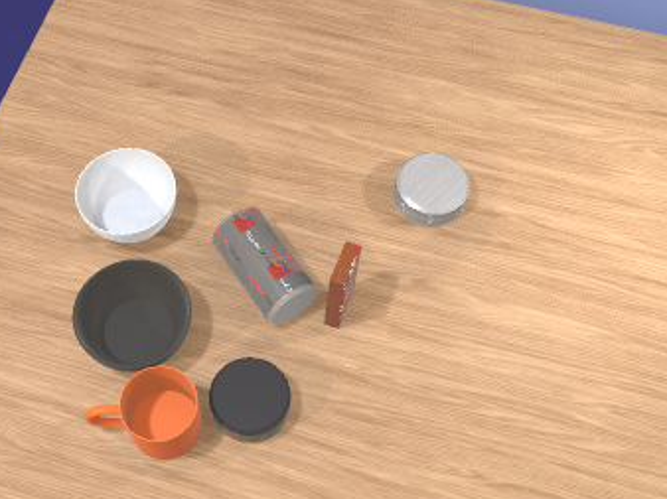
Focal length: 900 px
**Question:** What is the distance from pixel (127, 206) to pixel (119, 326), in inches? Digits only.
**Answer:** 6

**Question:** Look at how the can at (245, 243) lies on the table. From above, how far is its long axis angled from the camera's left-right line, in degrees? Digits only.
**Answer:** 55

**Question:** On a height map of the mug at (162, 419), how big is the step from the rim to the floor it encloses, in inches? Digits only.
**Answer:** 3

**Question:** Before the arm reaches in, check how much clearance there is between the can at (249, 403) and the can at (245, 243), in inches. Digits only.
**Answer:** 2

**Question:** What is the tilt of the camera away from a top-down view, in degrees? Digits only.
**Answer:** 28

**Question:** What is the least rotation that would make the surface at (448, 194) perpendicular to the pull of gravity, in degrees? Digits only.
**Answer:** 1

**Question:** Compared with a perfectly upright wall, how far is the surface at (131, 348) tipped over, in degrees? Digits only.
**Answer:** 90

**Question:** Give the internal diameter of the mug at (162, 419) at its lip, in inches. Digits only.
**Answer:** 3

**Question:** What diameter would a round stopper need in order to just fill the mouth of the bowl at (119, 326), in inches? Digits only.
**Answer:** 5

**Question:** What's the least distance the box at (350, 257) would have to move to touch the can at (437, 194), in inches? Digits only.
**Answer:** 5

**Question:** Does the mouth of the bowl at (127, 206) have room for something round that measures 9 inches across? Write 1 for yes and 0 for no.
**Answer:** 0

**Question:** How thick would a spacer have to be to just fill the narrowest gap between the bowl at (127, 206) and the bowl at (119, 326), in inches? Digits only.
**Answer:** 1

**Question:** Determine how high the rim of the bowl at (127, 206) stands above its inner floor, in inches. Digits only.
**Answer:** 2

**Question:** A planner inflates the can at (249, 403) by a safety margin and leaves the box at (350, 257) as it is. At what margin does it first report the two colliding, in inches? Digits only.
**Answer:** 3

